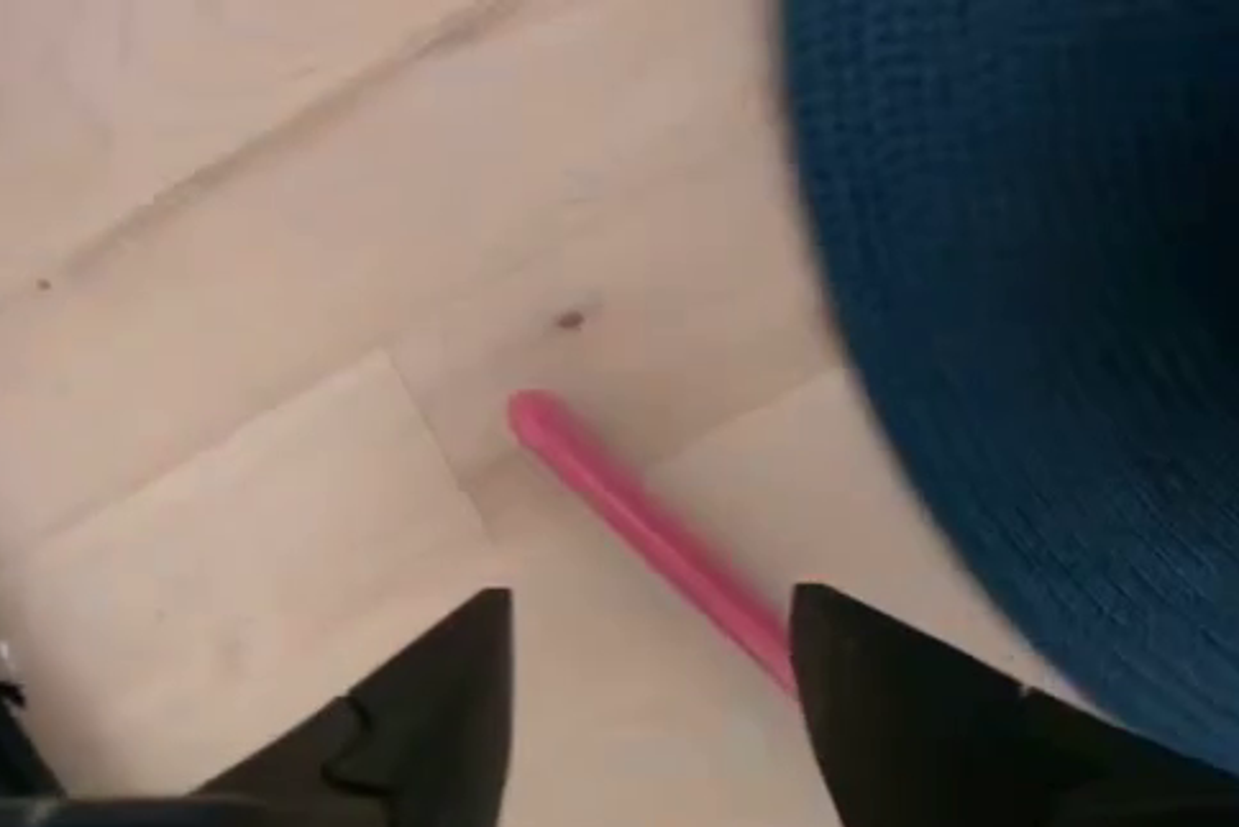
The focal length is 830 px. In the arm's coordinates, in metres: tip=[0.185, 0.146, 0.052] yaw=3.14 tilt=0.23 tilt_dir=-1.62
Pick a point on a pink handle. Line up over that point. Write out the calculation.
Pink handle: pixel (554, 436)
Spot straight below the gripper: (618, 530)
Gap right in the image ≈ -0.013 m
Gap up in the image ≈ 0.019 m
Image right, in the arm's axes = (cos(yaw), sin(yaw)) = (cos(3.14), sin(3.14)) = (-1.000, 0.002)
Image up, in the arm's axes = (-sin(yaw), cos(yaw)) = (-0.002, -1.000)
Move = gap right × image right + gap up × image up = -0.013 × (-1.000, 0.002) + 0.019 × (-0.002, -1.000) = (0.013, -0.019) m
New position = tip + move = (0.185, 0.146) + (0.013, -0.019) = (0.198, 0.127) m
Distance to move = √(0.013² + (-0.019)²) = 0.023 m
Already lined up (within 0.02 m)? 0.023 ≥ 0.02, so no
